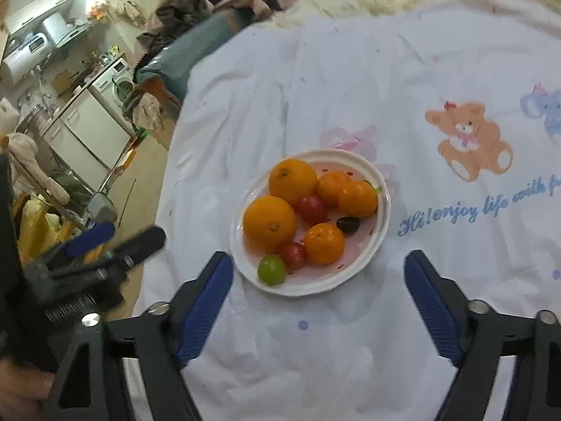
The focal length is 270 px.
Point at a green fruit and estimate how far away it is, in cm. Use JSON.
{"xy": [272, 268], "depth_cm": 25.6}
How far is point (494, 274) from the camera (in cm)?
20.2
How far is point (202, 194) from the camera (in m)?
0.388
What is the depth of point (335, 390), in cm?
18.3
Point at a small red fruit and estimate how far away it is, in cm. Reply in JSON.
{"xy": [313, 211], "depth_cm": 29.8}
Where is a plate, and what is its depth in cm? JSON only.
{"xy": [313, 279], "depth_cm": 26.4}
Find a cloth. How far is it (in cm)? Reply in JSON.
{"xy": [535, 204], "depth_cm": 21.5}
